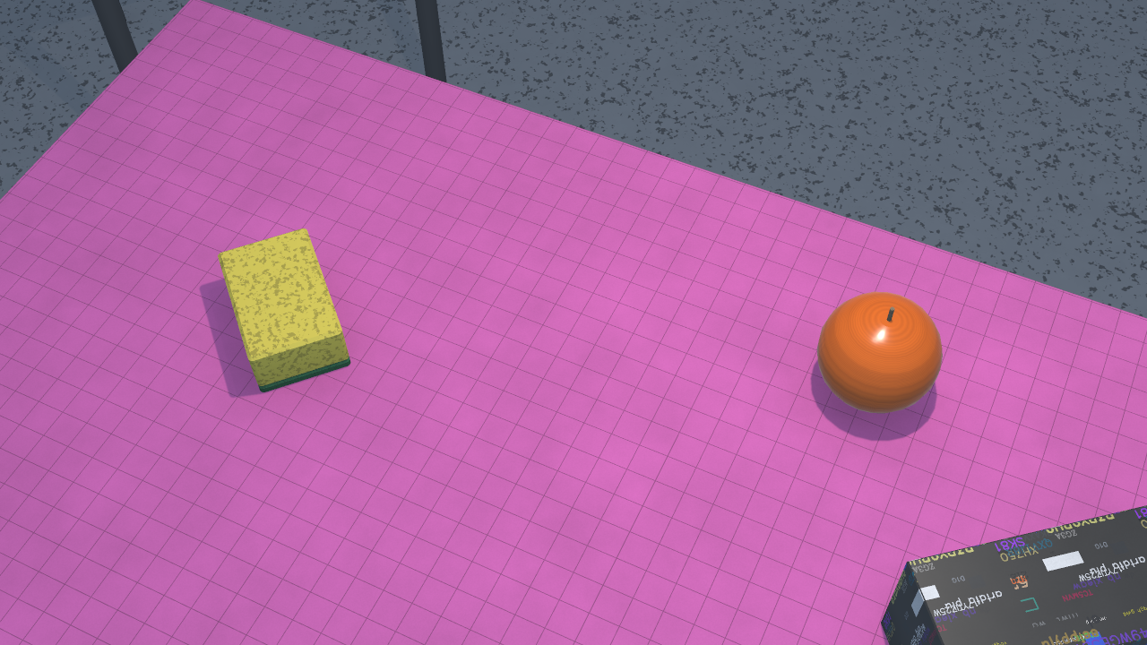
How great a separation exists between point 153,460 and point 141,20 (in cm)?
142.8

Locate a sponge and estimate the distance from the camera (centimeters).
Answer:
(283, 310), 79.1 centimeters

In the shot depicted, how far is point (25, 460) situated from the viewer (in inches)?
30.55

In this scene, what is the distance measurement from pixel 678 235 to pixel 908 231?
3.206ft

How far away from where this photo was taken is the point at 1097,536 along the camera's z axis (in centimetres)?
65.5

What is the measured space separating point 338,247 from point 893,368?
1.181 ft

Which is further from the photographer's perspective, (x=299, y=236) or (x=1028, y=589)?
(x=299, y=236)

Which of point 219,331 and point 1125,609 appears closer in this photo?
point 1125,609

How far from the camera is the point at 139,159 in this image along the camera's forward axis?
914 millimetres

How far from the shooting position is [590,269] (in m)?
0.852

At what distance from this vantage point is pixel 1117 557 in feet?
2.127

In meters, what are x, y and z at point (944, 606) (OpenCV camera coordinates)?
(0.176, 0.135, 0.635)

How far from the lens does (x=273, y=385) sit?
2.618ft

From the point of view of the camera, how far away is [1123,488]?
2.477ft

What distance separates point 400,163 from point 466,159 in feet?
0.147

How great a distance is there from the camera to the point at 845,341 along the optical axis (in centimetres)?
74.9

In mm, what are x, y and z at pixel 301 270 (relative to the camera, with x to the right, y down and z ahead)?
(-164, -31, 808)

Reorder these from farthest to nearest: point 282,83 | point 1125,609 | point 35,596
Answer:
point 282,83 > point 35,596 > point 1125,609
